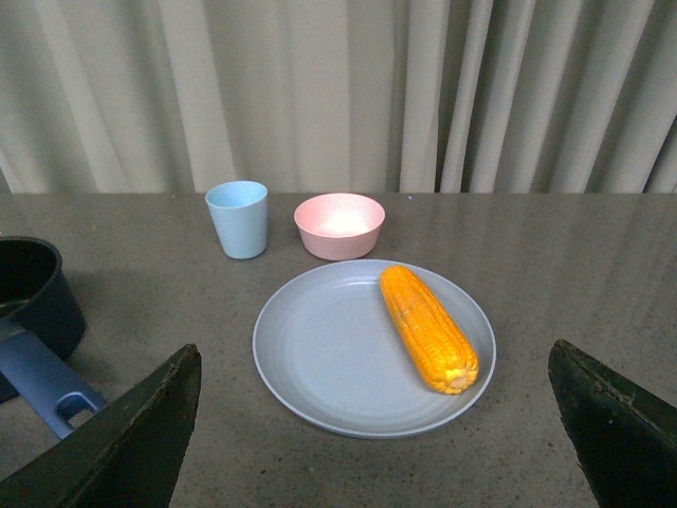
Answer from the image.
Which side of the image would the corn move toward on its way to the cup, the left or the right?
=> left
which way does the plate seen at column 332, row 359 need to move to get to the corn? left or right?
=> right
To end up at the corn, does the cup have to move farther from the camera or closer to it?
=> closer
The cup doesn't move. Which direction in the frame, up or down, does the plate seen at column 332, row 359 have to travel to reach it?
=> up
